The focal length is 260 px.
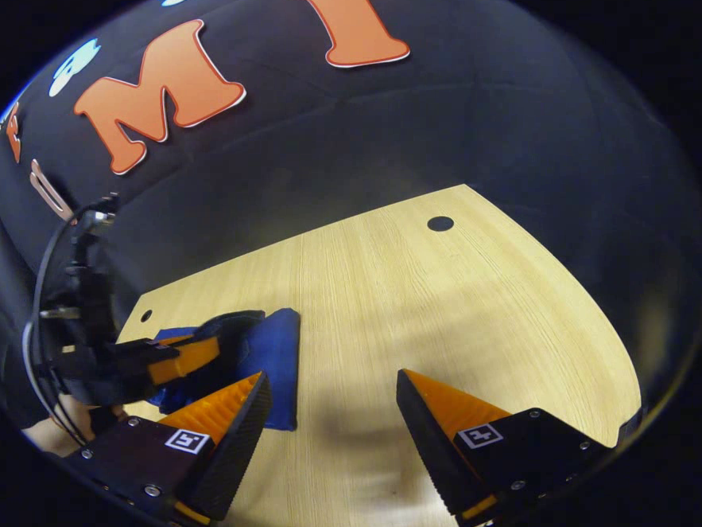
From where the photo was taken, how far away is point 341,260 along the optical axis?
494mm

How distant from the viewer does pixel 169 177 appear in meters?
0.421

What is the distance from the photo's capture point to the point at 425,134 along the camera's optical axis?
44.0 centimetres

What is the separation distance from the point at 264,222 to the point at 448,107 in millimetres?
505

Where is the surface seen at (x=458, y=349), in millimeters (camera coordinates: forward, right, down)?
(283, 137, 119)

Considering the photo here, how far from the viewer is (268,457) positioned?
0.227m

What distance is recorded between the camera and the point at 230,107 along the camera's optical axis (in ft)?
1.110

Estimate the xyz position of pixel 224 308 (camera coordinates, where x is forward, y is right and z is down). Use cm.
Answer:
(49.8, -27.4, 11.1)

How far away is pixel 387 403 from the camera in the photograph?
25.8cm

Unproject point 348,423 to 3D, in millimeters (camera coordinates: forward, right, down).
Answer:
(250, 3, 217)

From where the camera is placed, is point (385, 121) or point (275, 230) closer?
point (385, 121)

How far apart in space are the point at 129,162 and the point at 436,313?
0.688 m

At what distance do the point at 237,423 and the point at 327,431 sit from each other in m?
0.226

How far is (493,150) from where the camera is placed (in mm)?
459

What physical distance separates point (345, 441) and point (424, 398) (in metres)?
0.207

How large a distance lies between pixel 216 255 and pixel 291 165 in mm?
359

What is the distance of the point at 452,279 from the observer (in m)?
0.367

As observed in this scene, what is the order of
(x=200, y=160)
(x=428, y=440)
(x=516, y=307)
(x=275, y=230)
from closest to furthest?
1. (x=428, y=440)
2. (x=516, y=307)
3. (x=200, y=160)
4. (x=275, y=230)

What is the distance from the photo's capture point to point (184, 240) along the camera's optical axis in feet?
1.851

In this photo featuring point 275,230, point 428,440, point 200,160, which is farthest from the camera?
point 275,230

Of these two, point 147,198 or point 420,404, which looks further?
point 147,198

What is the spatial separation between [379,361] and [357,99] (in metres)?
0.485
